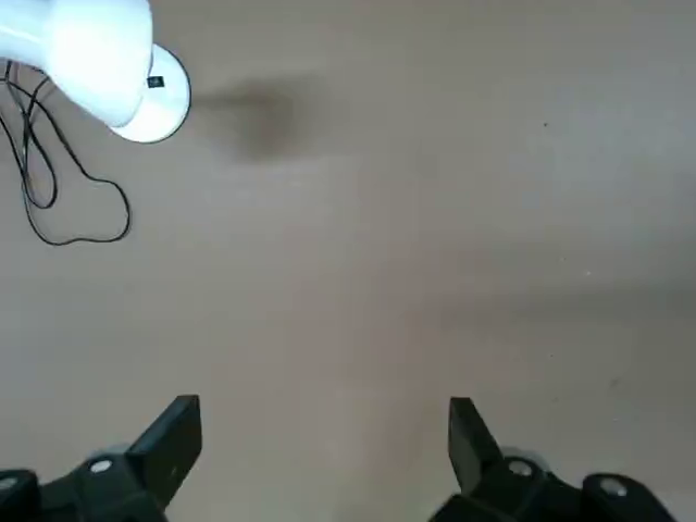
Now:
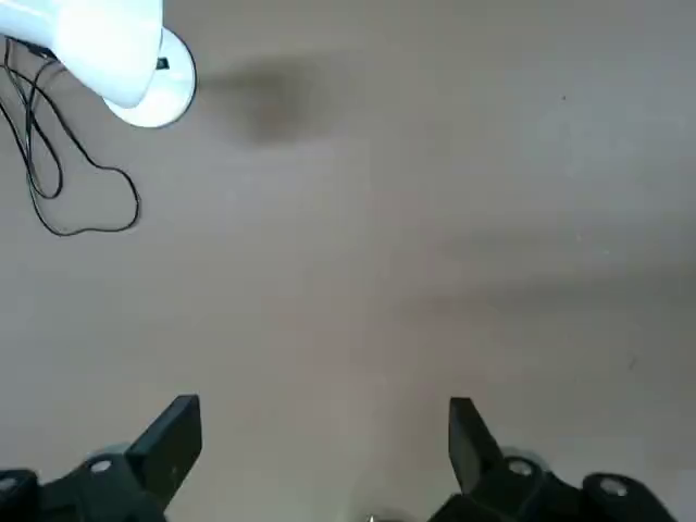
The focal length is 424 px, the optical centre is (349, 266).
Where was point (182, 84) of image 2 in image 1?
[176, 101]
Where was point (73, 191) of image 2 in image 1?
[66, 202]
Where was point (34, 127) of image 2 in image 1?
[31, 139]
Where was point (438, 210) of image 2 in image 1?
[425, 228]
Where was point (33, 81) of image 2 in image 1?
[32, 94]
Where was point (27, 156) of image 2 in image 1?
[23, 166]
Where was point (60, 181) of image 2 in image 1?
[54, 191]
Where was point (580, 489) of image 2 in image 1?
on the gripper
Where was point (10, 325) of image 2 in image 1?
[0, 333]
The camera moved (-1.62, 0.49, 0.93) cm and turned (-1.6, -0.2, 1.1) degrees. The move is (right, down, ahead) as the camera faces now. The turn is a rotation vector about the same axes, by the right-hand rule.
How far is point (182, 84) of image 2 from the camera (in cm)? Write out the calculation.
Same point in image 1: (176, 101)
Lens distortion: small
With the camera's turn undone = (176, 101) rotated by (1.6, 0.2, -1.1) degrees = (173, 91)
Parallax in x = 173 - 182 = -9 px, too small to triangulate
Estimated depth ≈ 58.1 cm
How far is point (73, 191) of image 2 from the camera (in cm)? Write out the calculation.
Same point in image 1: (66, 202)
Lens distortion: small
With the camera's turn undone = (66, 202) rotated by (1.6, 0.2, -1.1) degrees = (66, 195)
Parallax in x = 66 - 73 = -7 px, too small to triangulate
Estimated depth ≈ 63.2 cm
